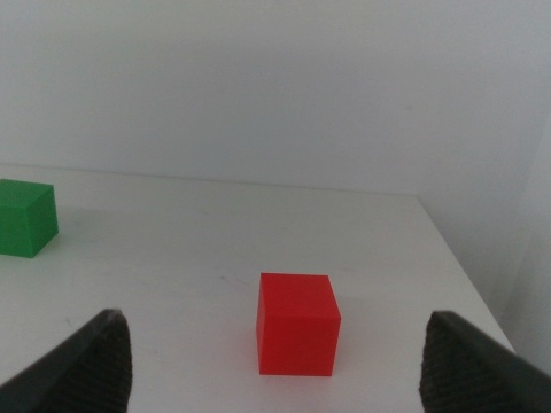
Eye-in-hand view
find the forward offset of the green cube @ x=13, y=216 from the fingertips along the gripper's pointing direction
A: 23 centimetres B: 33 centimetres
B: 33 centimetres

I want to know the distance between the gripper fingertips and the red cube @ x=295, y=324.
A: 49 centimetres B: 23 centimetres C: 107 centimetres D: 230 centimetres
B: 23 centimetres

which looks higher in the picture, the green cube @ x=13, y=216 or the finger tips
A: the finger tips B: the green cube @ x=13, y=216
B: the green cube @ x=13, y=216

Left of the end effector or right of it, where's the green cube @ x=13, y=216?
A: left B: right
A: left

